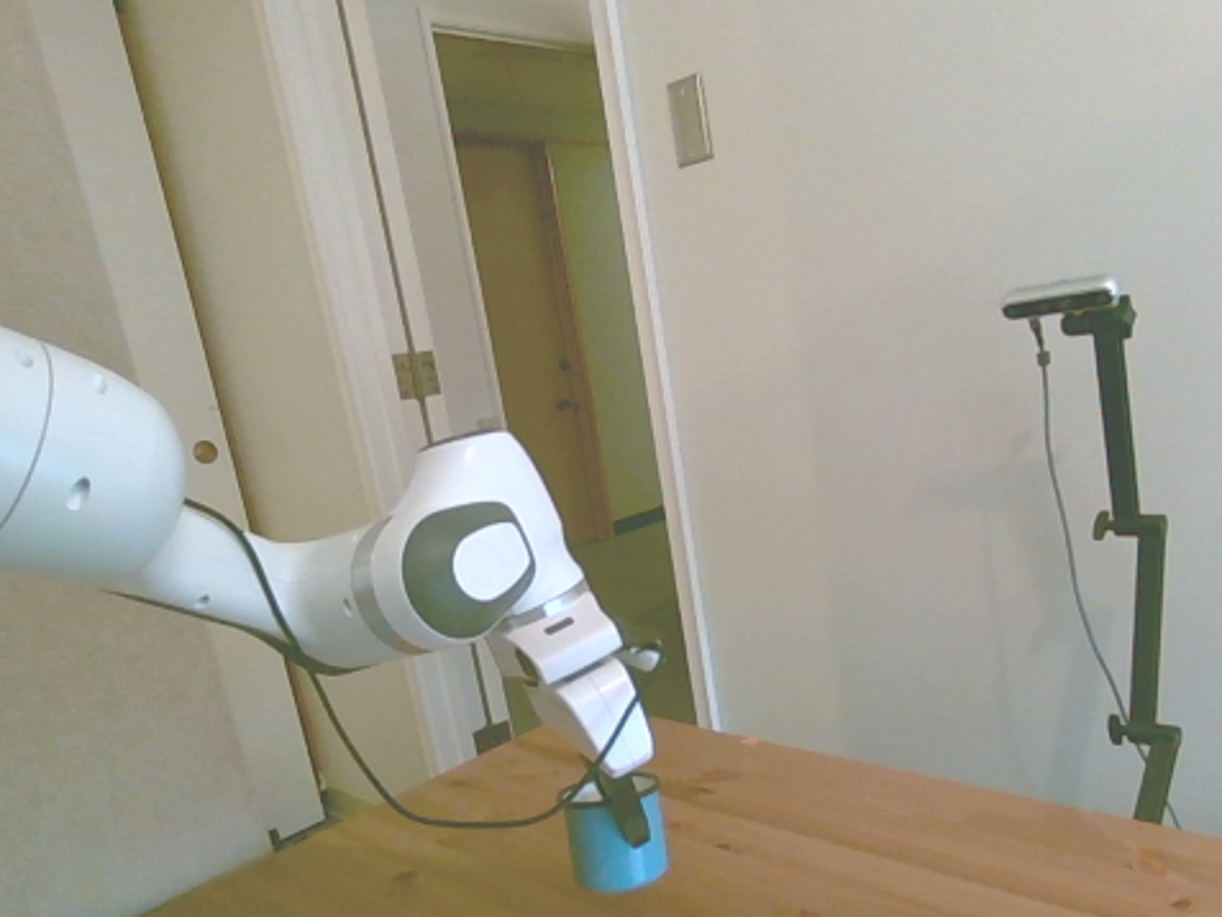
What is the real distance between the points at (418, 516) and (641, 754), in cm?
22.2
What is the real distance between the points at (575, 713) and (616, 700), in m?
0.030
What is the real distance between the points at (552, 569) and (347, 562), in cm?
14.1
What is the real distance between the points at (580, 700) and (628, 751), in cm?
5.0
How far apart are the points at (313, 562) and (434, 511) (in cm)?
9.8
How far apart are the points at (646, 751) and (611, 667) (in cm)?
6.5
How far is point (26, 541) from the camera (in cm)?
45.8
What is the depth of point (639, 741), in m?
0.712
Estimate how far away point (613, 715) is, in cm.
70.5
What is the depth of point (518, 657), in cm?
72.7
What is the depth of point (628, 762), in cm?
71.1
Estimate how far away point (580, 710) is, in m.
0.697
